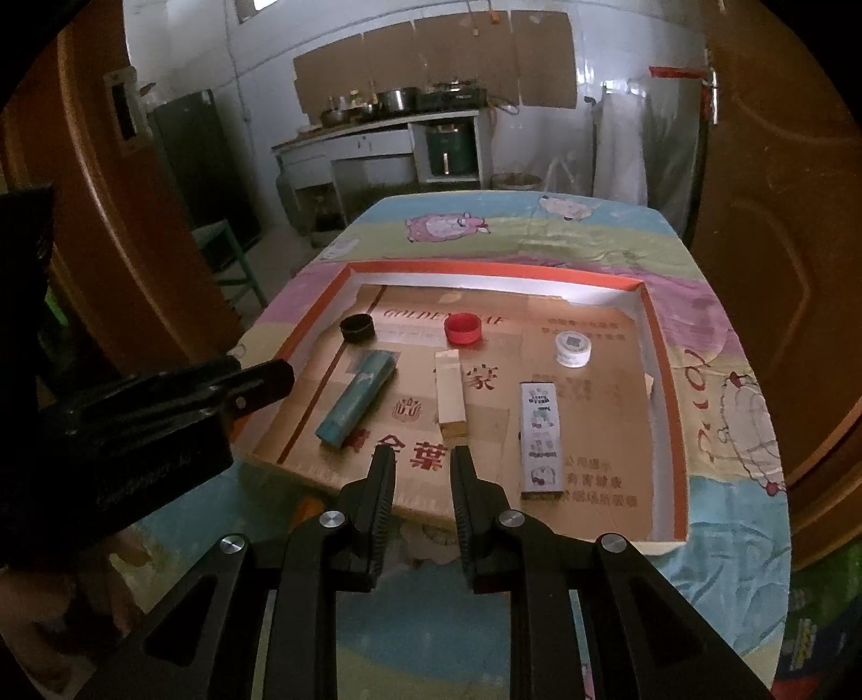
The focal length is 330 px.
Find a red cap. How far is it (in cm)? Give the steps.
Location: (462, 329)
Opposite edges: (444, 329), (481, 329)
Apparent span = 481 - 444 = 37 px
Real span: about 3.0 cm
Depth = focal length * real span / apparent span = 330 * 3.0 / 37 = 26.8 cm
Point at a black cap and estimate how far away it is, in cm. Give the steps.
Location: (357, 327)
Opposite edges: (342, 334), (373, 324)
Apparent span = sqrt((373 - 342)^2 + (334 - 324)^2) = 33 px
Real span: about 2.9 cm
Depth = focal length * real span / apparent span = 330 * 2.9 / 33 = 29.0 cm
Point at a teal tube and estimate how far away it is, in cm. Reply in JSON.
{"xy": [357, 397], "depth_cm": 23.2}
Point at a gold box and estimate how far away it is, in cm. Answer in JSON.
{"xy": [450, 392], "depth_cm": 21.4}
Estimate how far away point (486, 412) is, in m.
0.220
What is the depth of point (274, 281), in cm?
179.8
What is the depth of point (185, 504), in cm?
20.0
